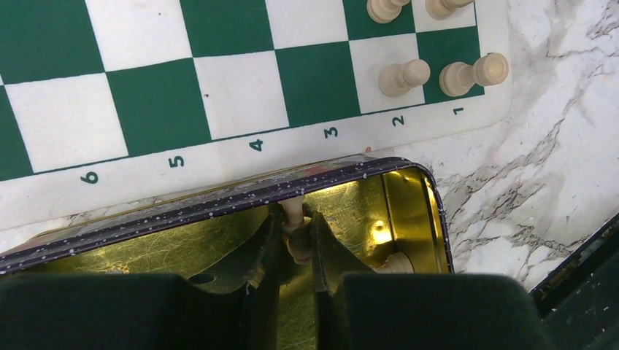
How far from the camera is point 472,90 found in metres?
0.173

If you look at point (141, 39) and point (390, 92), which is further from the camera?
point (390, 92)

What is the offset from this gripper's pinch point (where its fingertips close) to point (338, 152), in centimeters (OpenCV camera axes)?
(2.0, -3.2, 1.0)

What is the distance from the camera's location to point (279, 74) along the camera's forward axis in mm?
149

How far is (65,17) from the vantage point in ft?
0.416

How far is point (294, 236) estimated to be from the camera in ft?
0.457

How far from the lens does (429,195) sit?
12.4 centimetres

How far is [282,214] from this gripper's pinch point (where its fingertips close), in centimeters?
1.3

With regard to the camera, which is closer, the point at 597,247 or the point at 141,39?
the point at 141,39

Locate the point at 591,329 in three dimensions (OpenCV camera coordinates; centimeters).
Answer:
(19.5, 10.5, 21.9)

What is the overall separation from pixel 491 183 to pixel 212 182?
157mm

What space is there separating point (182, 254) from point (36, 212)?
0.202ft

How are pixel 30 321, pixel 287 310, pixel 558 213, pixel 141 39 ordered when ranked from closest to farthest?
pixel 30 321
pixel 141 39
pixel 287 310
pixel 558 213

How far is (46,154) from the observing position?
5.15 inches

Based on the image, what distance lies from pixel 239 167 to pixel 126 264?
6.6 centimetres

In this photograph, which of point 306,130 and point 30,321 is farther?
point 306,130

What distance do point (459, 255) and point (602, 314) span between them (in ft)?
0.430

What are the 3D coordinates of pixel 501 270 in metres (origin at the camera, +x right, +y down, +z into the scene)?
(0.117, 0.057, 0.195)

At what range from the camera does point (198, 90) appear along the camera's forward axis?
0.140 metres

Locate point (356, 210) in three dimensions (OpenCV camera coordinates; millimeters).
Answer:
(23, 16, 162)

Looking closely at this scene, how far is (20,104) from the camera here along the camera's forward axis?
5.00 inches

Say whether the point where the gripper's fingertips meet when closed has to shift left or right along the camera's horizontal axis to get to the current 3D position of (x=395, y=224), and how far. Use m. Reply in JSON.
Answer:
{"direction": "right", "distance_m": 0.050}

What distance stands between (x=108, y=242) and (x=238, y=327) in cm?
6.4

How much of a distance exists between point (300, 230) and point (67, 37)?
125 mm

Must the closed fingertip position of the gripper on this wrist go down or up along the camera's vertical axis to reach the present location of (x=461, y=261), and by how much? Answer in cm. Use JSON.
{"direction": "down", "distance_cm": 3.1}

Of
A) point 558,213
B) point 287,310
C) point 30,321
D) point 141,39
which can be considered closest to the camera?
point 30,321

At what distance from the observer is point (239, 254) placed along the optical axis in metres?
0.092
